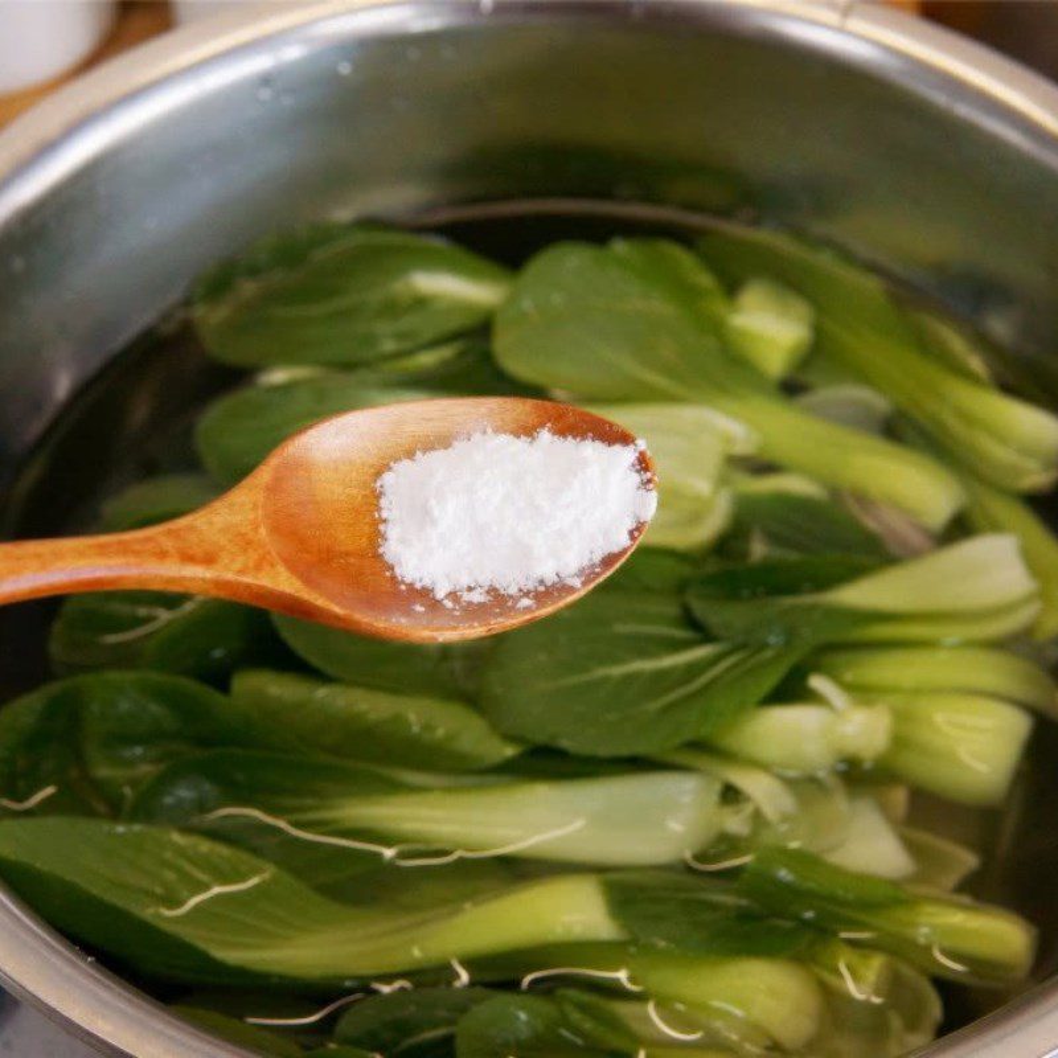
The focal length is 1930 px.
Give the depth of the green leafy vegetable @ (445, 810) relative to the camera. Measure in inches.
15.1 in
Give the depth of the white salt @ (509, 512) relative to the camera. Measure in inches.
13.7 in
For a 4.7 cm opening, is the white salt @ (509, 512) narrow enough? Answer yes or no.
yes
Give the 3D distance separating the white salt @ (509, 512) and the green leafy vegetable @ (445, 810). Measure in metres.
0.071 m
